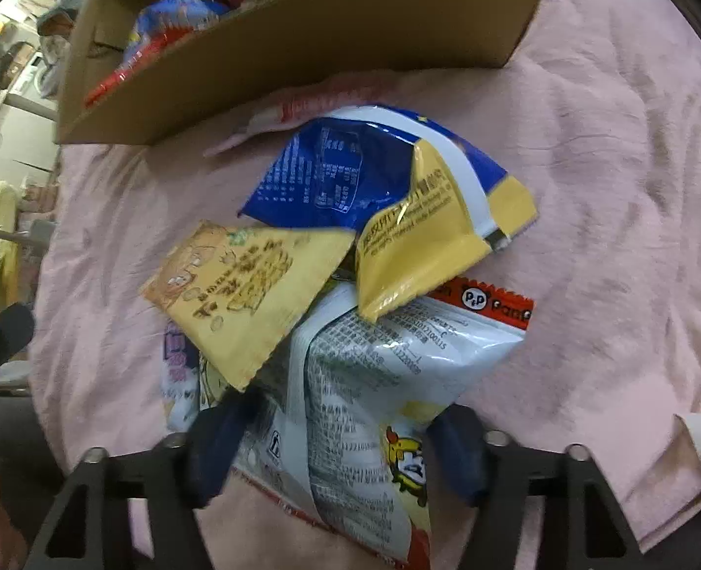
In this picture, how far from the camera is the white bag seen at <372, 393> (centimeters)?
7.5
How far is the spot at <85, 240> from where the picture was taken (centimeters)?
19.6
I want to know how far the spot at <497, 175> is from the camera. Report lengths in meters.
0.069
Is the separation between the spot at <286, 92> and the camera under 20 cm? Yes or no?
yes
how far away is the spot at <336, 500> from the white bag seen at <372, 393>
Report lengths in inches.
1.7
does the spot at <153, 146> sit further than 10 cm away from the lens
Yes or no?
yes
